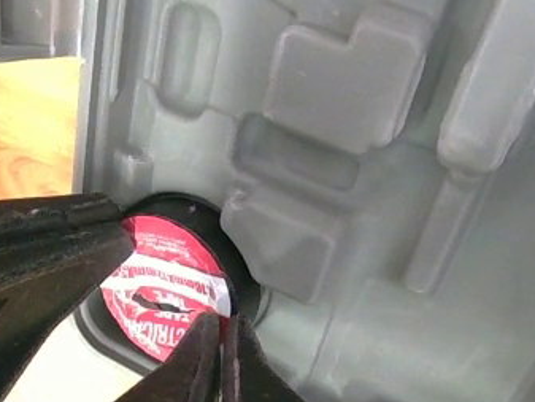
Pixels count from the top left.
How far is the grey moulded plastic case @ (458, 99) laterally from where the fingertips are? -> 4.4 cm to the right.
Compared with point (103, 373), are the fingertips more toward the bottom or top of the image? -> Top.
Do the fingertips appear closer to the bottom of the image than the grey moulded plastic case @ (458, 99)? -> Yes.
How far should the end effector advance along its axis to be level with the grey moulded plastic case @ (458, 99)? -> ~1.0 cm.
